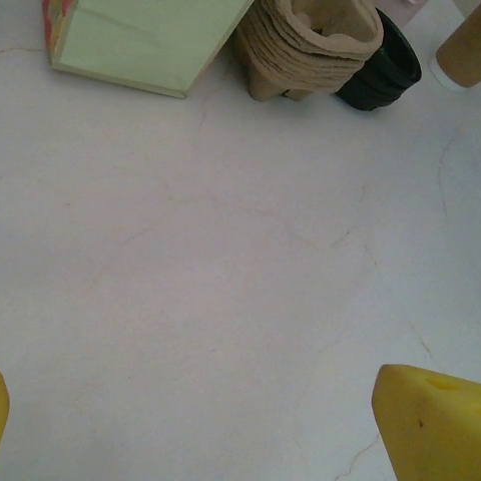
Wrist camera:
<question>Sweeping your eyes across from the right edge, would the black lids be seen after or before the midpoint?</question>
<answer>before</answer>
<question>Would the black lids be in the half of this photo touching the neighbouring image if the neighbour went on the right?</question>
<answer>yes</answer>
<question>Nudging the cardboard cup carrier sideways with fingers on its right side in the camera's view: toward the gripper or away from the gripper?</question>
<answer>toward the gripper</answer>
